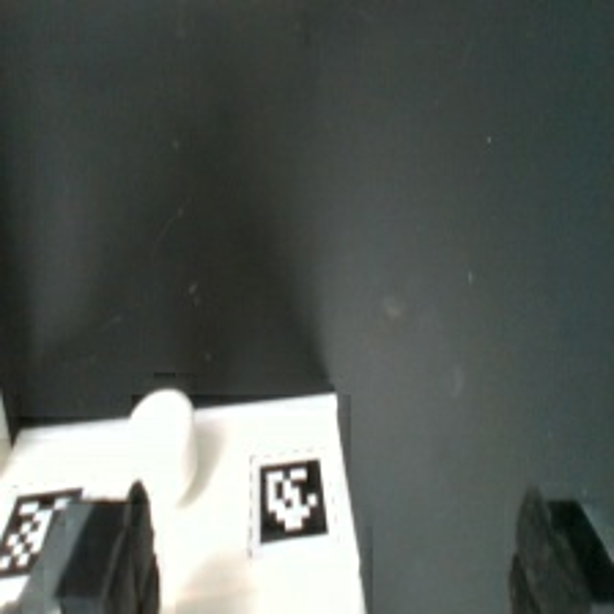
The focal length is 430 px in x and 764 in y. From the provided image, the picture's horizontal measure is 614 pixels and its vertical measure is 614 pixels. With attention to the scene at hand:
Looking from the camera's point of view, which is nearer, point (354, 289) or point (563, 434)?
point (354, 289)

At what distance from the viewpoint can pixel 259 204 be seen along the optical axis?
0.142 metres

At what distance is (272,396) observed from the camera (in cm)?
16.1

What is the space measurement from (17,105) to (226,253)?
0.211 feet

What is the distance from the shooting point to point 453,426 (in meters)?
0.175

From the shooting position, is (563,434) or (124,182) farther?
(563,434)

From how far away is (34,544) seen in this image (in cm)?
12.7

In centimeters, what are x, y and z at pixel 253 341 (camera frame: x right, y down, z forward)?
(-2.1, 0.8, 15.5)

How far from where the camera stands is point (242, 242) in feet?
0.475

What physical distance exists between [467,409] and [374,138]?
7.6 cm

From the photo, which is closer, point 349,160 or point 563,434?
point 349,160

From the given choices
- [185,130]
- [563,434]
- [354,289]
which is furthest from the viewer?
[563,434]

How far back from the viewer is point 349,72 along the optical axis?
0.443ft

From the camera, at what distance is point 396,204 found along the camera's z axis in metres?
0.148

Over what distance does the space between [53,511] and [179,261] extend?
0.058 meters

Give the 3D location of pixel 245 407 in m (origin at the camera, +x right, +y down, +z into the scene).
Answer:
(-0.024, 0.022, 0.160)

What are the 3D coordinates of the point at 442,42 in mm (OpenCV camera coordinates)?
(41, -46, 136)

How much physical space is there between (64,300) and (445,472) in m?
0.147

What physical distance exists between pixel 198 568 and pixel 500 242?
11.8 centimetres

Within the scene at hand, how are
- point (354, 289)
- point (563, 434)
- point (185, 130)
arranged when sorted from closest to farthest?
point (185, 130) → point (354, 289) → point (563, 434)

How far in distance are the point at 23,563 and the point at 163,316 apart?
0.056m

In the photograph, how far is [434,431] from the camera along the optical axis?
17.4cm

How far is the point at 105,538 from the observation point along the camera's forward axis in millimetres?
71
